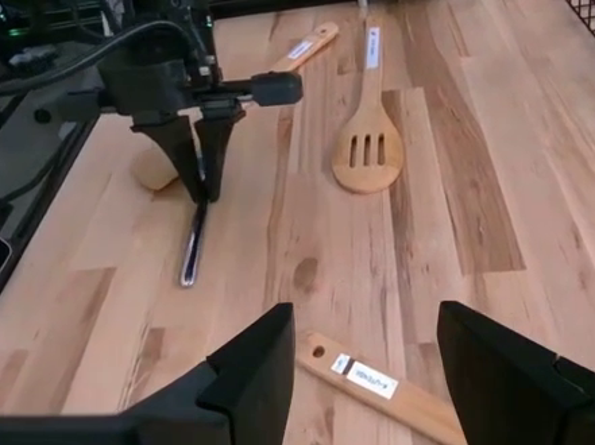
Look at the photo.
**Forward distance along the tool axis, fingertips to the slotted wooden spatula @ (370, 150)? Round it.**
Roughly 29 cm.

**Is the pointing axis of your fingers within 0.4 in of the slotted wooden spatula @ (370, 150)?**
Nope.

